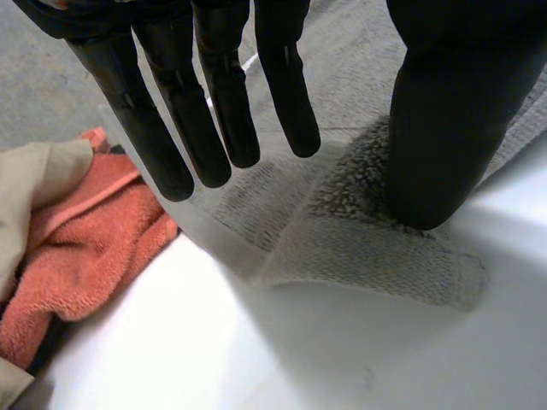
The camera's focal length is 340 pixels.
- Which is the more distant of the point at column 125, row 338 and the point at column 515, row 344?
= point at column 125, row 338
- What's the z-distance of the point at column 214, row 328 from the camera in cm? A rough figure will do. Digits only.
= 16
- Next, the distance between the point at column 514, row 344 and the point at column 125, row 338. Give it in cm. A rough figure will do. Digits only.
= 20
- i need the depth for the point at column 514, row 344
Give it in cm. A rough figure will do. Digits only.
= 10
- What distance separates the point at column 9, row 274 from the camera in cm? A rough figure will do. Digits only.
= 21
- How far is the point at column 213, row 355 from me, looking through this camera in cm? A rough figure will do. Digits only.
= 15
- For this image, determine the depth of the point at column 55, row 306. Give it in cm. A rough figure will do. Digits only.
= 21
